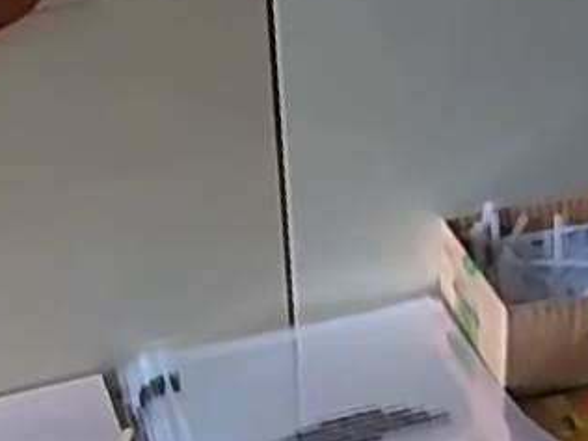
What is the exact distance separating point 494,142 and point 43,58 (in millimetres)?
379

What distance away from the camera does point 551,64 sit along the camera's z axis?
0.866 m

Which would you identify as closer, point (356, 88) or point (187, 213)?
point (187, 213)

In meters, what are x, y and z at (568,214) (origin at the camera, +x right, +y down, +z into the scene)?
(0.201, -0.003, 0.826)

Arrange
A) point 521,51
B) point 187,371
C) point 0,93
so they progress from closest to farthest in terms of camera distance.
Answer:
point 0,93 < point 187,371 < point 521,51

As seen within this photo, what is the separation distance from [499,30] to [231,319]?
301 millimetres

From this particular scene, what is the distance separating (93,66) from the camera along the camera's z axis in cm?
68.6

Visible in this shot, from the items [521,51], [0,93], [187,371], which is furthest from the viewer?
[521,51]

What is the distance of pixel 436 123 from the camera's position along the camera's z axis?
88.8 cm

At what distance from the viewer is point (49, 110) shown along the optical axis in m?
0.688

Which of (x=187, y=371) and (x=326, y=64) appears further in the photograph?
(x=326, y=64)

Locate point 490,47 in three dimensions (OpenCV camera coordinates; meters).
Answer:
(0.149, -0.131, 0.869)

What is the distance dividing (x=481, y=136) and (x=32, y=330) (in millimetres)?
383

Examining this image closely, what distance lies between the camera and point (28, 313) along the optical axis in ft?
2.409

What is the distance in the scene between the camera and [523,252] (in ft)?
2.595

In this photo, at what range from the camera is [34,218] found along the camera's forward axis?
0.715 m

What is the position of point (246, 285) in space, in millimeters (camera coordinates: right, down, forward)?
(-33, 46, 776)

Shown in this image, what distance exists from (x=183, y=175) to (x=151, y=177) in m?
0.021

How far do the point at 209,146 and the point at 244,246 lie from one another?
7.8 cm

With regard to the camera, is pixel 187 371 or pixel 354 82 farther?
pixel 354 82

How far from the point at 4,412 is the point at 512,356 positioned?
0.337 m

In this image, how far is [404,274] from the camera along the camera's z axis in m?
0.916

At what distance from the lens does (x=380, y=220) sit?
2.976 ft
